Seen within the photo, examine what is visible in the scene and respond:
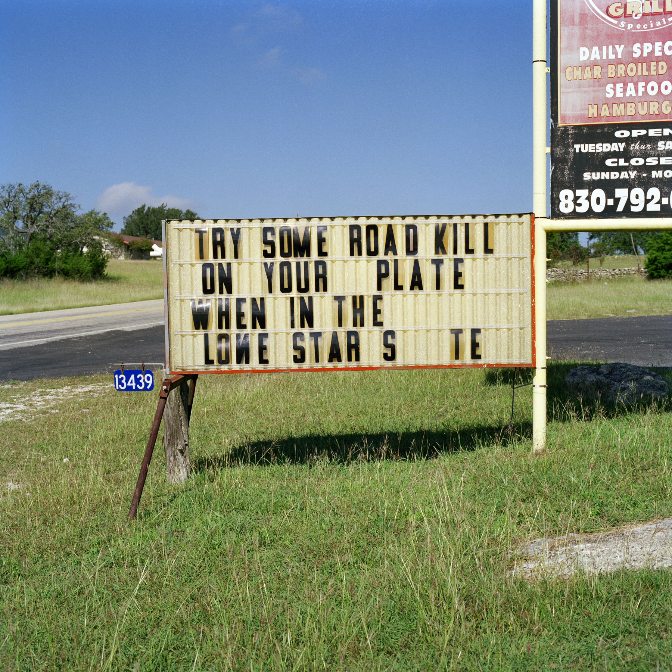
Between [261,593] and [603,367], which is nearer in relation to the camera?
[261,593]

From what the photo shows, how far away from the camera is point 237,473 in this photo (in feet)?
19.9

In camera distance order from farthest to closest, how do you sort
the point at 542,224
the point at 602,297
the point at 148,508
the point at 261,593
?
the point at 602,297, the point at 542,224, the point at 148,508, the point at 261,593

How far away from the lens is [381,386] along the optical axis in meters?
10.9

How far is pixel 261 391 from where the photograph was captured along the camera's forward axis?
10.9 m

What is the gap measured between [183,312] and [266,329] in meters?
0.84

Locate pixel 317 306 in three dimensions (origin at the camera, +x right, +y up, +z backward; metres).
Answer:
(-0.18, 0.29, -6.14)

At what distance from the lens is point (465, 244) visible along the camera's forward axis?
6.19 m

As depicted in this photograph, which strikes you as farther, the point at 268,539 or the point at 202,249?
the point at 202,249

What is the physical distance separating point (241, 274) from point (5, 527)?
3.02 m

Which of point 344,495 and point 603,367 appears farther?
point 603,367

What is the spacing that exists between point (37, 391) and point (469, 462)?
8.94 m

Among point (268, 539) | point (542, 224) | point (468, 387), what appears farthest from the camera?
point (468, 387)

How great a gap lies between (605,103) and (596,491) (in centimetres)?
408

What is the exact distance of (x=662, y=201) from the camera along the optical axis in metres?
6.47

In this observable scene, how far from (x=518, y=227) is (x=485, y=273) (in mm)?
584

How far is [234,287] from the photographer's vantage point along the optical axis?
613 centimetres

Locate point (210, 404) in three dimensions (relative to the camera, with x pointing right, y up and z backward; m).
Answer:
(-2.06, -1.12, -10.13)

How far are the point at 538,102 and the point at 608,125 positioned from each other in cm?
79

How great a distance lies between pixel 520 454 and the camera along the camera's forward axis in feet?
20.9

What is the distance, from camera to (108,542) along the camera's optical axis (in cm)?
479

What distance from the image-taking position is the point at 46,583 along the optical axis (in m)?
4.12

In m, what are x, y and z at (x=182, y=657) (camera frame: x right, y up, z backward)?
(-0.81, -1.69, -3.26)
